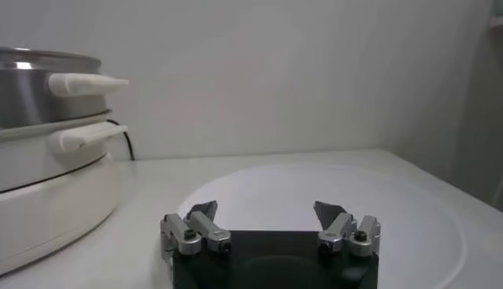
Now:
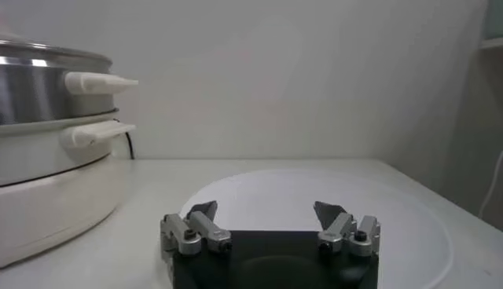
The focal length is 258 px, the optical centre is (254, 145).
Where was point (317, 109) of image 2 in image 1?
[318, 101]
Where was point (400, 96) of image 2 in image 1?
[404, 83]
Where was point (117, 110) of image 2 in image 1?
[110, 111]
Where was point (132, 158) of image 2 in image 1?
[132, 158]
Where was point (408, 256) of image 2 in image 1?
[415, 252]
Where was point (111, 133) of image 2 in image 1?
[101, 136]
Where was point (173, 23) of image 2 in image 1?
[166, 18]
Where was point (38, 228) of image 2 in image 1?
[31, 236]
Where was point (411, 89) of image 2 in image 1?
[415, 75]
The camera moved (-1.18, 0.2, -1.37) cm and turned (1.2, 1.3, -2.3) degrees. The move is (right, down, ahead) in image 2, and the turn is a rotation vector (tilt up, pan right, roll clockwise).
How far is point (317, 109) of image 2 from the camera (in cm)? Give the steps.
Match in image 1: (318, 101)
Lens distortion: small
Without the rotation = (318, 101) rotated by (-1.2, -1.3, 2.3) degrees = (313, 109)
Shift in x = 313 - 317 = -4 px, too small to triangulate
Depth by eye ≈ 64.6 cm
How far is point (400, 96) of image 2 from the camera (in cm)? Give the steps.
Match in image 1: (404, 83)
Lens distortion: small
Without the rotation = (404, 83) rotated by (-1.2, -1.3, 2.3) degrees = (398, 95)
Shift in x = 398 - 400 = -2 px, too small to triangulate
Depth by eye ≈ 64.3 cm
